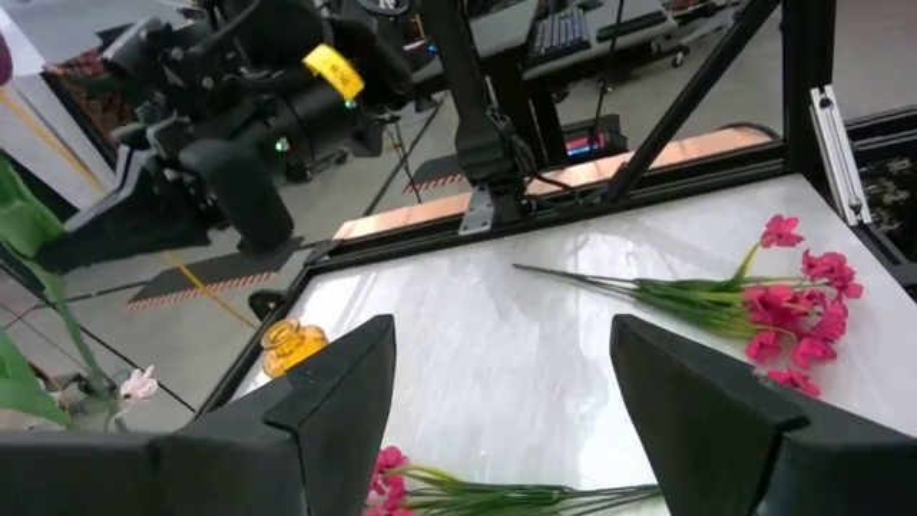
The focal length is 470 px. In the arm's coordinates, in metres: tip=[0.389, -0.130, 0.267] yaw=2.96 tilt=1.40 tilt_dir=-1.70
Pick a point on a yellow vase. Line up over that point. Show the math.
Yellow vase: pixel (293, 344)
Going straight down, the gripper lands: below the image
Error right in the image ≈ -0.265 m
Error up in the image ≈ 0.304 m
Image right, in the arm's axes = (cos(yaw), sin(yaw)) = (cos(2.96), sin(2.96)) = (-0.984, 0.181)
Image up, in the arm's axes = (-sin(yaw), cos(yaw)) = (-0.181, -0.984)
Move = error right × image right + error up × image up = -0.265 × (-0.984, 0.181) + 0.304 × (-0.181, -0.984) = (0.206, -0.347) m
New position = tip + move = (0.389, -0.130) + (0.206, -0.347) = (0.595, -0.477) m
Distance to move = √(0.206² + (-0.347)²) = 0.404 m
Lined up before moving (within 0.02 m)? 0.404 ≥ 0.02, so no
